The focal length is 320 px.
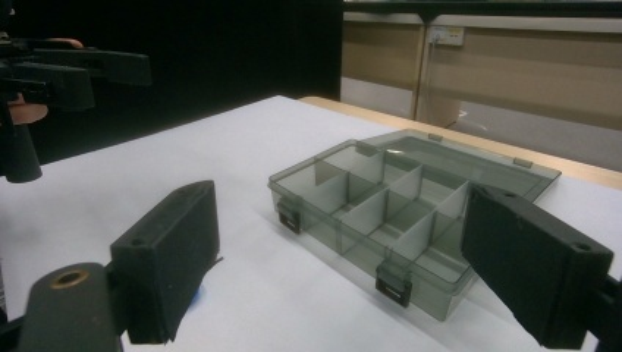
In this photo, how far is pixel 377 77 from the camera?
1.88 meters

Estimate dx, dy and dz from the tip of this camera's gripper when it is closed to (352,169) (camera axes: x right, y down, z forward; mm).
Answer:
(35, -13, 217)

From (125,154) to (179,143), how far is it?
79 mm

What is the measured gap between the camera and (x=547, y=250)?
6.8 centimetres

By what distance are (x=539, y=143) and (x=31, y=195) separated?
2.27m

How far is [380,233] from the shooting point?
30.0cm

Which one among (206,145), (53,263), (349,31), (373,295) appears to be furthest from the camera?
(349,31)

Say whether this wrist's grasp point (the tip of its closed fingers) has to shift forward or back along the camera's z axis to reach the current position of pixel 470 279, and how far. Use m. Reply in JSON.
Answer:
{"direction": "forward", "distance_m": 0.092}

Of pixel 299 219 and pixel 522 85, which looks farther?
pixel 522 85

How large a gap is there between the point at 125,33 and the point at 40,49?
59.7 centimetres

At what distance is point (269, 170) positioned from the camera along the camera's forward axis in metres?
0.42

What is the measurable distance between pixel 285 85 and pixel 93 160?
0.87 m

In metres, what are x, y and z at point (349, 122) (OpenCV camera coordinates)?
(0.068, -0.093, 0.553)

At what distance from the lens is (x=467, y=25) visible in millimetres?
1392

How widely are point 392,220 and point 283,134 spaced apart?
0.27 m

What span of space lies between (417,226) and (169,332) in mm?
212

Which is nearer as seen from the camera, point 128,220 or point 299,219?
point 299,219

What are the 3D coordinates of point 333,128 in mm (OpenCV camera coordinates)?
(39, -80, 535)

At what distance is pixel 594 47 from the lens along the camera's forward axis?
1.04 metres

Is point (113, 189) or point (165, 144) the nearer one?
point (113, 189)

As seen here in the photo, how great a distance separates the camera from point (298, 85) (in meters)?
1.30

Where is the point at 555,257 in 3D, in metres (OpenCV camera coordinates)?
(0.051, 0.017, 0.066)

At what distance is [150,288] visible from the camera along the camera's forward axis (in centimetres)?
6.2

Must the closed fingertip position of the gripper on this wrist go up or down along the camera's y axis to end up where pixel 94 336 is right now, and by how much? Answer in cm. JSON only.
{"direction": "down", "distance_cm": 1.7}

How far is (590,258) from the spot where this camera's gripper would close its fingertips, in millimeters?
69

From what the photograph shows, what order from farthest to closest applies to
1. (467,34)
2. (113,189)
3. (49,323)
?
1. (467,34)
2. (113,189)
3. (49,323)

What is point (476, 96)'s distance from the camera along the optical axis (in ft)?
4.90
